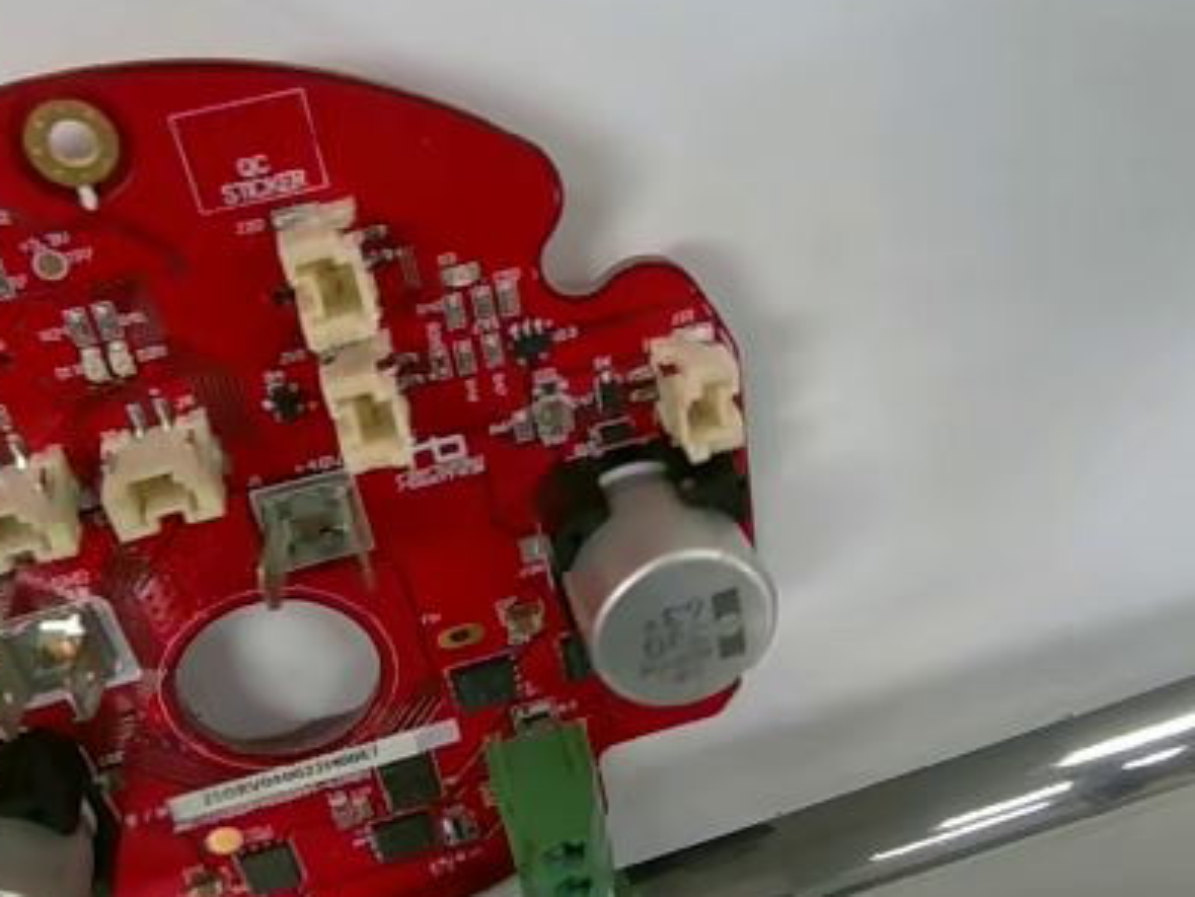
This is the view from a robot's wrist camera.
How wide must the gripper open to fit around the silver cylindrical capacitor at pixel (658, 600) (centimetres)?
1.5 centimetres.
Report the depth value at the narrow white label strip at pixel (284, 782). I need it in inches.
4.5 inches.
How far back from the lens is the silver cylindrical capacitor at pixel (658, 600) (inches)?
3.6 inches.
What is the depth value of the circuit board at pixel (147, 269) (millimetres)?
86 millimetres.
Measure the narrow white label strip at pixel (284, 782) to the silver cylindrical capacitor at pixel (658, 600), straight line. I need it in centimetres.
4.6 centimetres.
